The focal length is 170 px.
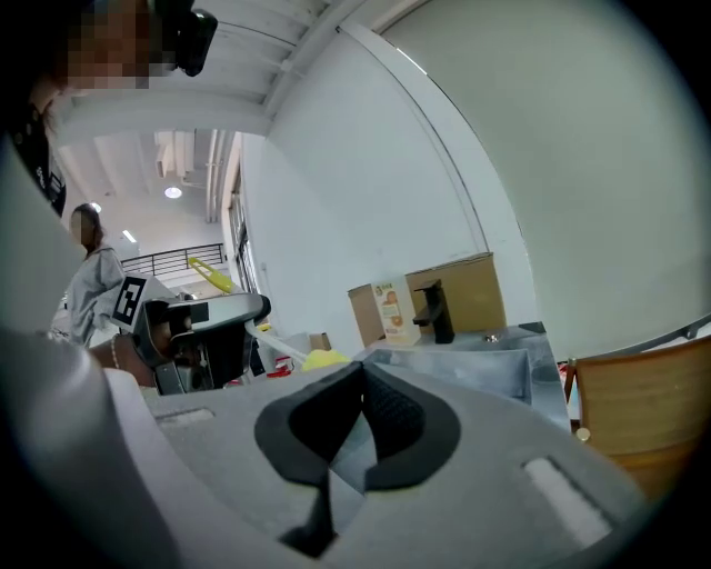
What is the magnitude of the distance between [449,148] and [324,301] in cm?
94.9

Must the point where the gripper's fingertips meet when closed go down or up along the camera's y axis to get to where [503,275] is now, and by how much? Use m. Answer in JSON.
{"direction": "up", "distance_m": 0.066}

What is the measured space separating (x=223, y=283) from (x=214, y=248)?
23.047ft

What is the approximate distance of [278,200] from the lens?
1.281 m

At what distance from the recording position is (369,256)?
2.348ft

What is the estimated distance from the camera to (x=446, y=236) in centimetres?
48.5

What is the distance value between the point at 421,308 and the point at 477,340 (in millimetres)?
207

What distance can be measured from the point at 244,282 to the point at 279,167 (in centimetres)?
403.0

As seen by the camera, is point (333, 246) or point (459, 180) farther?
point (333, 246)

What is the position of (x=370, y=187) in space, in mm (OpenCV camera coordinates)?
(48, -385, 646)

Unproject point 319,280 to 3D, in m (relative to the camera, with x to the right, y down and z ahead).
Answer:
(-0.243, 0.005, 1.019)

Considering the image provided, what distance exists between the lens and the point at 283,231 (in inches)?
50.08

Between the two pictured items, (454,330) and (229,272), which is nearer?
(454,330)

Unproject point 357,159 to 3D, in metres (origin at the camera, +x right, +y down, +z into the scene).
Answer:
(-0.008, -0.540, 0.661)

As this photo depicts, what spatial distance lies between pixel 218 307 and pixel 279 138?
5.701 feet

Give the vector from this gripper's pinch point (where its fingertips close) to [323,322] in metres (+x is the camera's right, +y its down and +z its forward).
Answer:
(-0.223, 0.229, 0.963)

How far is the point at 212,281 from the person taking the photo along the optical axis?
5.89 inches

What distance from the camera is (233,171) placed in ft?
11.859

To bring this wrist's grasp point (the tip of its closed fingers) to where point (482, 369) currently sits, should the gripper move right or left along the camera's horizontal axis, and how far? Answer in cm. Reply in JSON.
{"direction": "right", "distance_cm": 28.9}

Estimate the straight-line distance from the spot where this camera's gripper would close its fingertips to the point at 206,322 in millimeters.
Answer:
143

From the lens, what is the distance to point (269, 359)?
1.085m

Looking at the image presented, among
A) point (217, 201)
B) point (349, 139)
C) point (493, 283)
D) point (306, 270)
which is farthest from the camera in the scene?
point (217, 201)

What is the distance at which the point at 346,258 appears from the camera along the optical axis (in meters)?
0.819

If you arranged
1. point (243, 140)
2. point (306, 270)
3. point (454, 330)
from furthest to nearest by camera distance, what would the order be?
point (243, 140)
point (306, 270)
point (454, 330)

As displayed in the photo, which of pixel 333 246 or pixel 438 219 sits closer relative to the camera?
pixel 438 219

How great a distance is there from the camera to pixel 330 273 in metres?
0.928

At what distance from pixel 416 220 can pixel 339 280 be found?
497 millimetres
